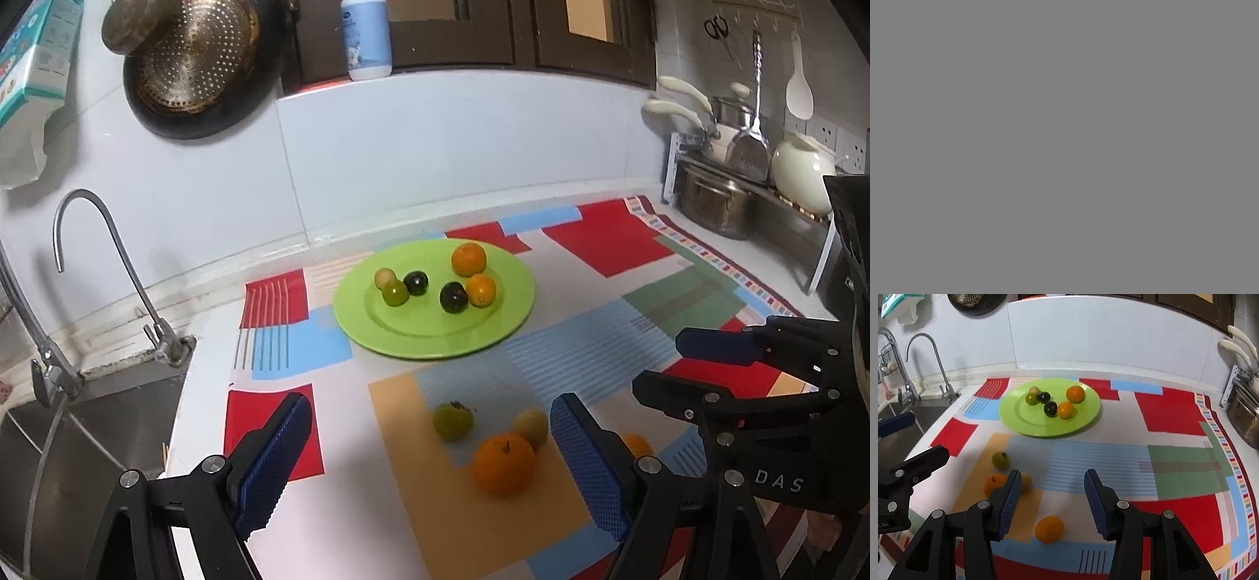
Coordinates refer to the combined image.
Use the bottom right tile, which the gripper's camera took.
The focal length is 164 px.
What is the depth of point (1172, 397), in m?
0.358
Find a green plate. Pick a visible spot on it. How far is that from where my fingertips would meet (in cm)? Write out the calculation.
Where the fingertips would meet: at (1054, 474), depth: about 12.9 cm
Green plate: at (1024, 422), depth: about 31.9 cm
Ahead = object depth - fingertip depth = 31.9 - 12.9 = 19.0 cm
Right of the fingertips: about -5.8 cm
Down from the fingertips: about -5.0 cm
Total distance = sqrt(ahead^2 + right^2 + down^2) = sqrt(19.0^2 + (-5.8)^2 + (-5.0)^2) = 20.5 cm
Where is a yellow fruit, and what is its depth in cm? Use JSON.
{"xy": [1025, 480], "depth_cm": 20.5}
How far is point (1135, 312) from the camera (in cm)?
28.7
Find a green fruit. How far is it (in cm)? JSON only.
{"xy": [1000, 460], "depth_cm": 23.4}
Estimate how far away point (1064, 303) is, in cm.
31.3
